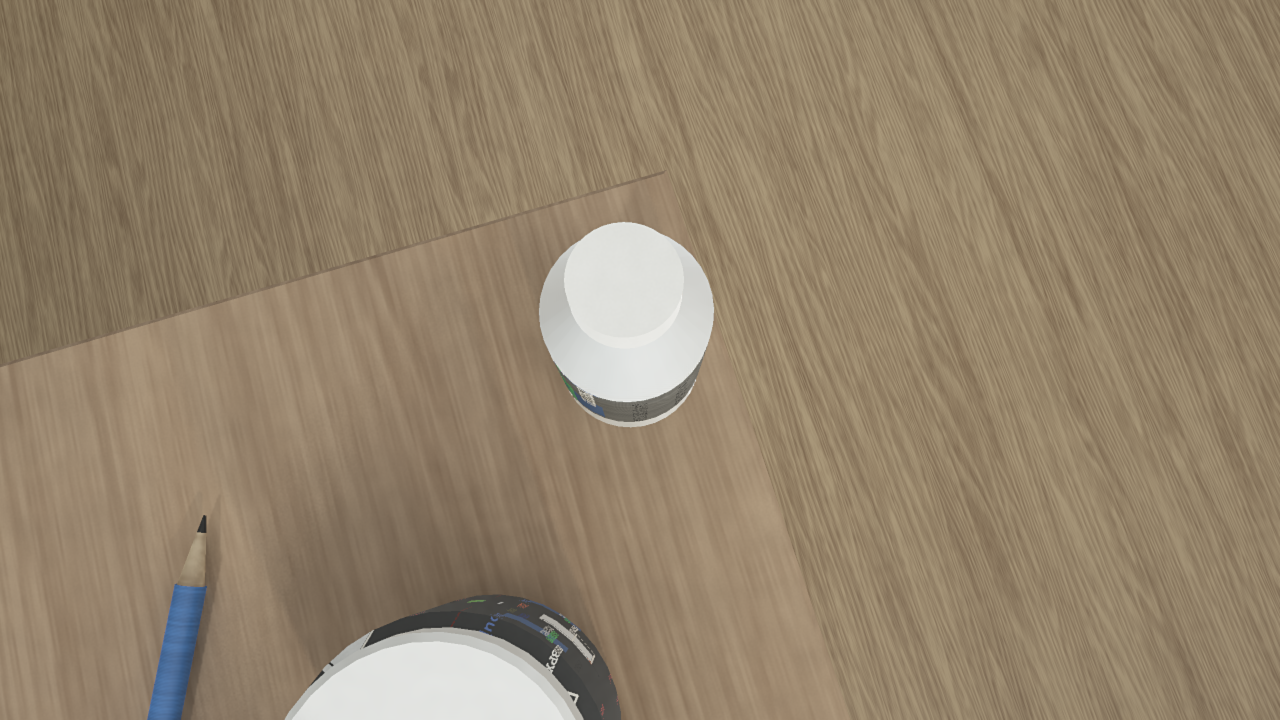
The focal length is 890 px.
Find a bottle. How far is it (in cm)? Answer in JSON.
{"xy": [627, 323], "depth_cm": 22.1}
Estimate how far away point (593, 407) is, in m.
0.288
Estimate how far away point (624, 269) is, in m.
0.224
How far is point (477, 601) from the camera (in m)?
0.268
